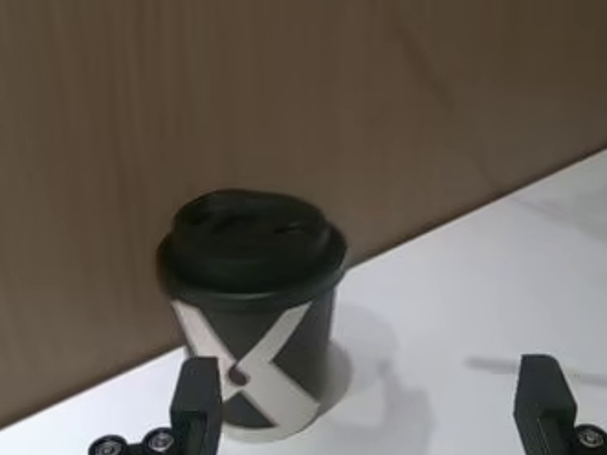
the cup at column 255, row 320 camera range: 32 cm
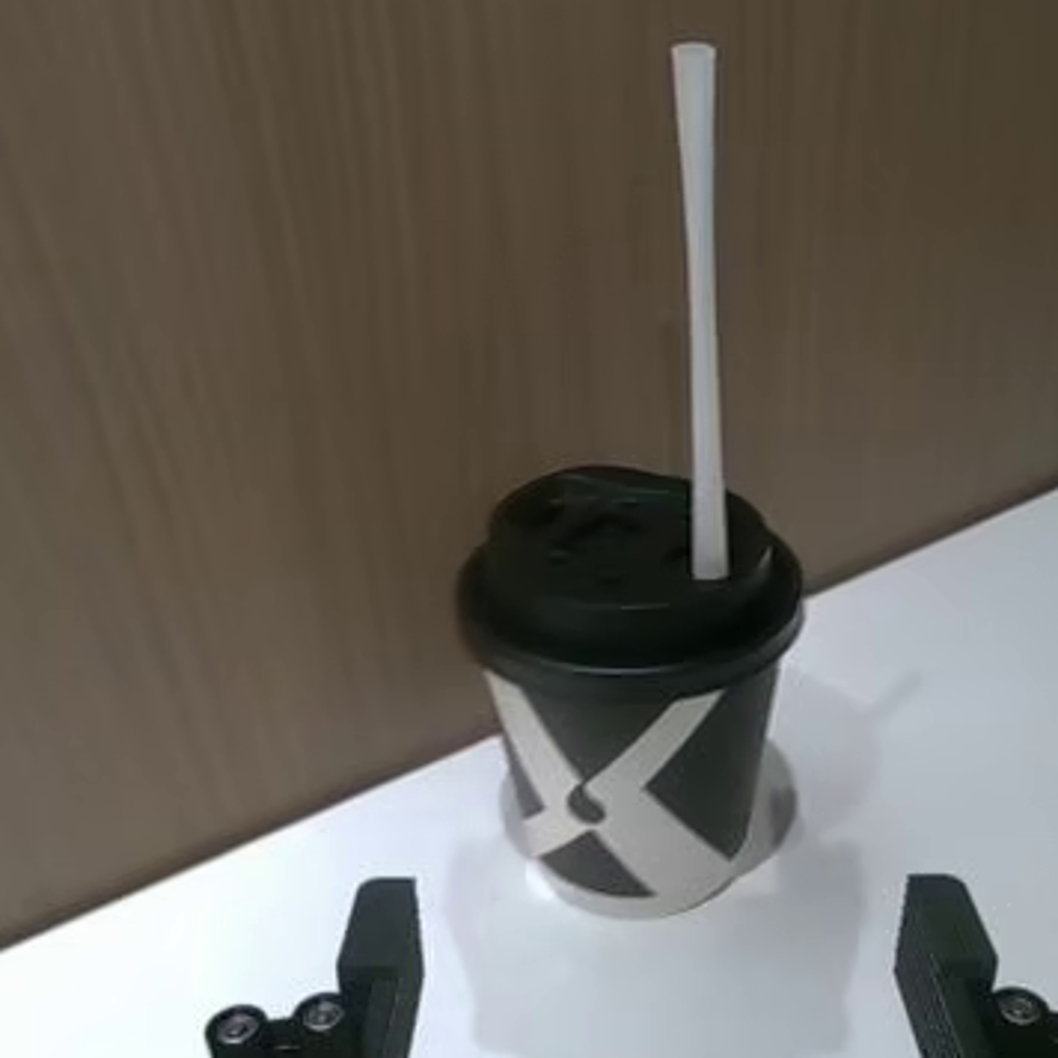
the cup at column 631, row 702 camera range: 27 cm
